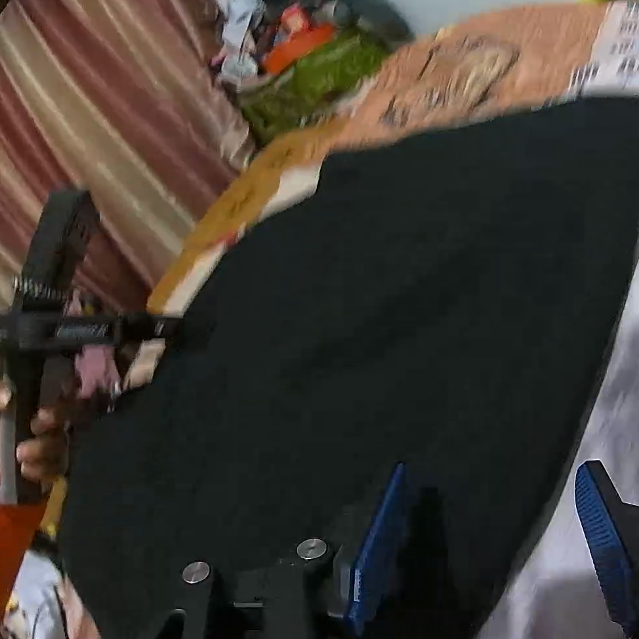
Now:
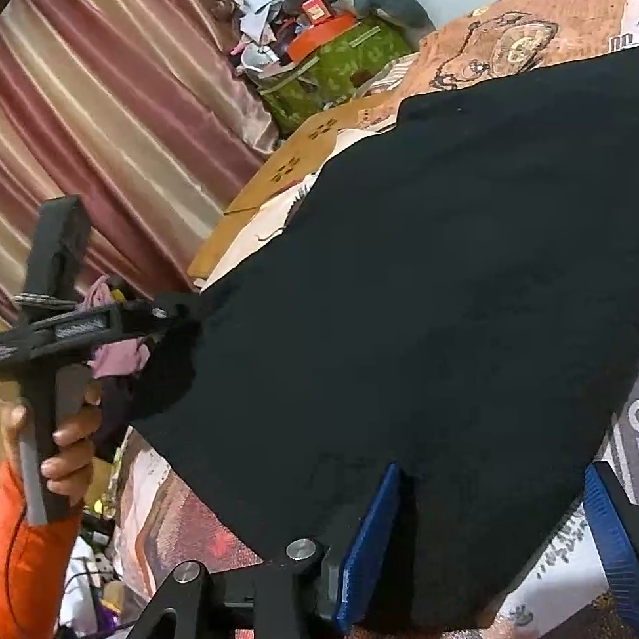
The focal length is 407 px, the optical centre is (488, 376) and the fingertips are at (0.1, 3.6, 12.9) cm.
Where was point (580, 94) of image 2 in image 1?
[512, 166]
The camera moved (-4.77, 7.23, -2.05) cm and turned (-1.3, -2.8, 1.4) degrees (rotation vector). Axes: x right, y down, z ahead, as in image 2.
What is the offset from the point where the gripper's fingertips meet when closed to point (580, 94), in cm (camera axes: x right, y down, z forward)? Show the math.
Same point in image 1: (512, 166)
Lens distortion: too large to triangulate
Depth ≈ 21.7 cm
Right of the camera ≈ 6.1 cm
Down from the camera ≈ -18.7 cm
Offset = (right, down, depth) - fingertips = (6.1, -18.7, 21.7) - (0.1, 3.6, 12.9) = (6.0, -22.3, 8.8) cm
Would the fingertips close on that exact spot? no
